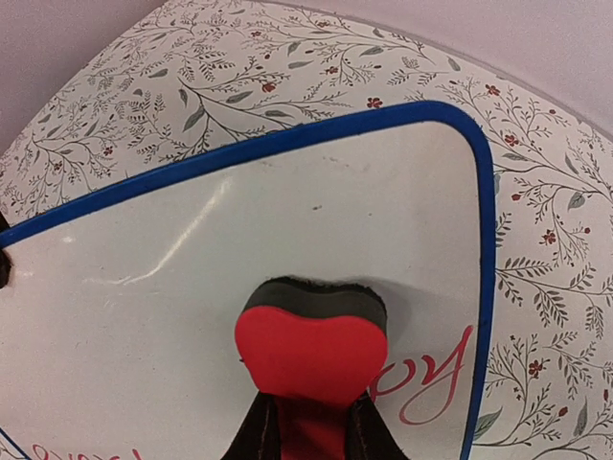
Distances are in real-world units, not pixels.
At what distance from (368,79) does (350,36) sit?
0.092 meters

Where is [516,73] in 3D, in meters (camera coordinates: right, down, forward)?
(0.259, -0.193, 0.317)

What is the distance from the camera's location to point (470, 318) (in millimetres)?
101

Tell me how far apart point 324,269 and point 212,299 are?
0.034 meters

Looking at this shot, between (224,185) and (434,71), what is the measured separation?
13.46 inches

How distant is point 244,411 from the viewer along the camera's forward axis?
106mm

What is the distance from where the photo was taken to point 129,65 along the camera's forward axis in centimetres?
40.5

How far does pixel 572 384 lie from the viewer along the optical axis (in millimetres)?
178

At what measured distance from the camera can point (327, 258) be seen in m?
0.088

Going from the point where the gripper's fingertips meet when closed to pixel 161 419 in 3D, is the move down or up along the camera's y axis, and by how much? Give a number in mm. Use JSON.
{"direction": "down", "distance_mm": 25}

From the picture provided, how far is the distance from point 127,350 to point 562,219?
33.0cm

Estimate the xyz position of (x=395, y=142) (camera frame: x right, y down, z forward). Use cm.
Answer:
(2.2, -2.1, 7.8)

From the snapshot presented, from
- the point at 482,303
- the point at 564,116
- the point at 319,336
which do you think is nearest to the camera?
the point at 319,336

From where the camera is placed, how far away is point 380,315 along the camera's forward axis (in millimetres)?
79

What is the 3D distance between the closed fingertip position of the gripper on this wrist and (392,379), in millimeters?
33

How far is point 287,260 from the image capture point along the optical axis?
88 mm

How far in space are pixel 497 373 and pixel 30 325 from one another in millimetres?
275

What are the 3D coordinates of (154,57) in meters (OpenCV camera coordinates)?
(-0.227, -0.252, 0.402)

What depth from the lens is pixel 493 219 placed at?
8.8 cm

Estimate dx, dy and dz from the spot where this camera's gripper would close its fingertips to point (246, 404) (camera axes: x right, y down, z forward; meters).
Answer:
(-0.024, 0.012, 0.012)

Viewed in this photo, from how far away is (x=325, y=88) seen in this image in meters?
0.326

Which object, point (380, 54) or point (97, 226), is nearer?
point (97, 226)

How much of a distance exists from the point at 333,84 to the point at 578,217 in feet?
0.935

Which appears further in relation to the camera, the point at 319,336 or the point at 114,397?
the point at 114,397

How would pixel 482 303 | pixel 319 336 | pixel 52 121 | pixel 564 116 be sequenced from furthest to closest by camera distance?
pixel 52 121, pixel 564 116, pixel 482 303, pixel 319 336

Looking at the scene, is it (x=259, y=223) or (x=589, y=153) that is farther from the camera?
(x=589, y=153)

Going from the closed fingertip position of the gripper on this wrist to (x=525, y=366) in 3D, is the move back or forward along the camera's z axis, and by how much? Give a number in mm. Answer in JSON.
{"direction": "forward", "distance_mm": 99}
